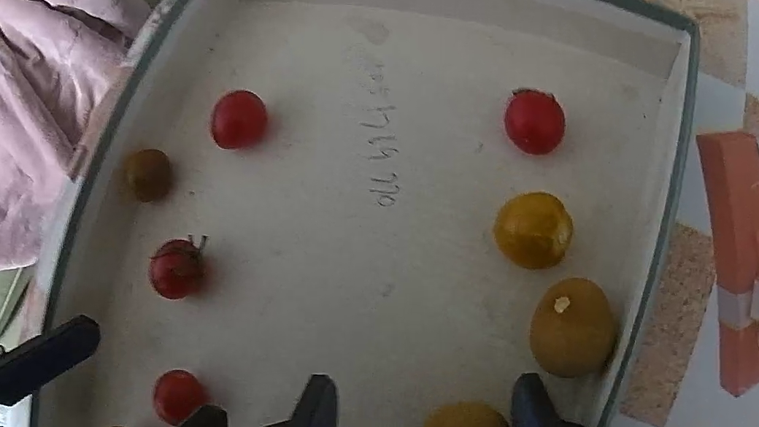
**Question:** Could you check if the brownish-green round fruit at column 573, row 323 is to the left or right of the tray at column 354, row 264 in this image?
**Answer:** right

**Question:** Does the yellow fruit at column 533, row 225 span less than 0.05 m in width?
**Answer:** yes

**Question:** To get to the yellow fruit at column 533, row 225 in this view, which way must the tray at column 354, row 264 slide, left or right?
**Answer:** right

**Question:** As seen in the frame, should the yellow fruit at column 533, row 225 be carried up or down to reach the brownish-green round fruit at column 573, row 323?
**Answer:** down

